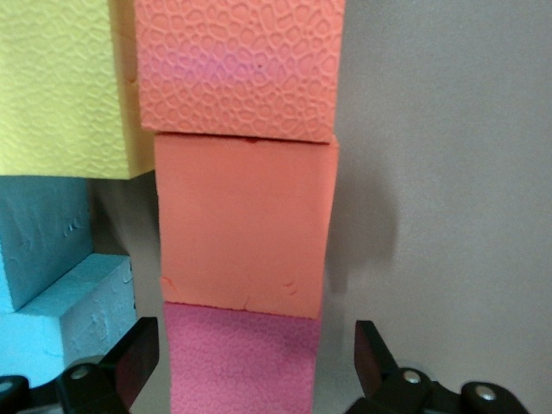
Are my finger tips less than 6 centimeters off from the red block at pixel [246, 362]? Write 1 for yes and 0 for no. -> 1
